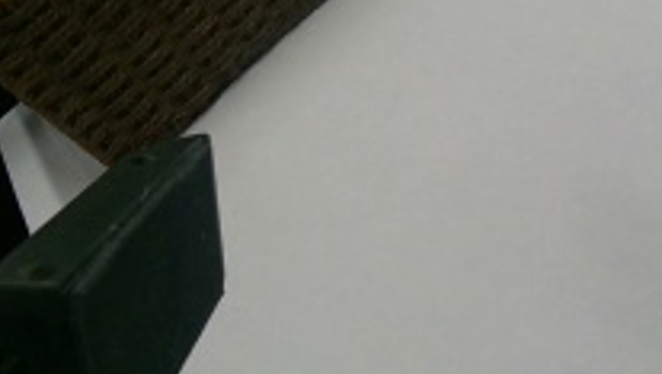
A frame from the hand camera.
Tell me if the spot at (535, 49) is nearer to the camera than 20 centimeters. no
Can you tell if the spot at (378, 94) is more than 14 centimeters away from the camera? yes
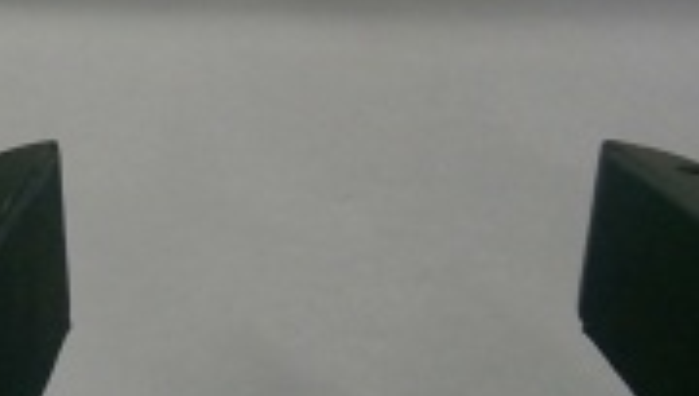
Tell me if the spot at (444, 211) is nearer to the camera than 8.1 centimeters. no
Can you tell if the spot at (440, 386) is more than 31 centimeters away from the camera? no
